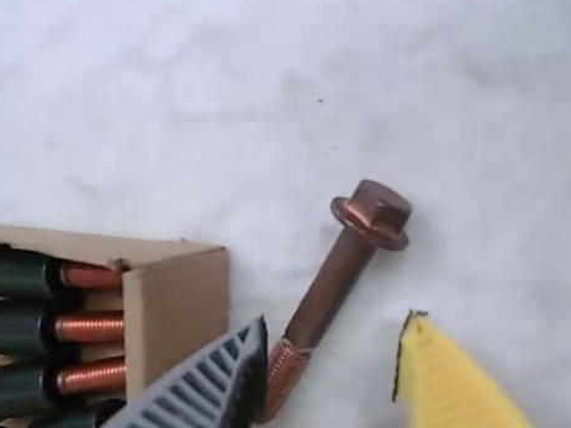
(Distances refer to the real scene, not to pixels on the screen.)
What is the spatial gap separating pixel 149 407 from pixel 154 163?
0.291ft

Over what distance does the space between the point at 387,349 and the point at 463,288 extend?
0.085 ft

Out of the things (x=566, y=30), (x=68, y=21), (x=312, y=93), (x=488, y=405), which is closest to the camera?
(x=488, y=405)

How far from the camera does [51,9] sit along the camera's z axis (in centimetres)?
18.2

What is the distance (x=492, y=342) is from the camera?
0.134 meters

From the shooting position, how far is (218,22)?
0.157 metres

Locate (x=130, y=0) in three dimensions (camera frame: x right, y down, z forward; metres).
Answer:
(-0.046, -0.062, 0.169)

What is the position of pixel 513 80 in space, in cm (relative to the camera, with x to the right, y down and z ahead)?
(5.2, -3.0, 12.8)

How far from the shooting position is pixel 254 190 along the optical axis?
0.158 metres

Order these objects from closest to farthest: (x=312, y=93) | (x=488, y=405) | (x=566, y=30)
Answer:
(x=488, y=405) → (x=566, y=30) → (x=312, y=93)

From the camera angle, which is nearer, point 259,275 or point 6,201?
point 259,275

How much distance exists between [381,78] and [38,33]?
0.377ft

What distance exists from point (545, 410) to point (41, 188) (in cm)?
16.6

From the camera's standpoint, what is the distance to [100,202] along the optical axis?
0.593ft

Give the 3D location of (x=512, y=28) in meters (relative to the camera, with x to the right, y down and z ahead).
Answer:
(0.051, -0.042, 0.127)

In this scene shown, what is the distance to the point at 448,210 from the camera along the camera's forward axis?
13.6 cm

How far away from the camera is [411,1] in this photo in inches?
5.34

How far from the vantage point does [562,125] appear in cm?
12.4

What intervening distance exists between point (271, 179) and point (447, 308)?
5.8 centimetres

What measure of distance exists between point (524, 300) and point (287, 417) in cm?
7.4

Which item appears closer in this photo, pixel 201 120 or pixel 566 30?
pixel 566 30

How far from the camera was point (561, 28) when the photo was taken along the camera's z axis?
123mm

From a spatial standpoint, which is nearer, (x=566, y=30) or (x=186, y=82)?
(x=566, y=30)
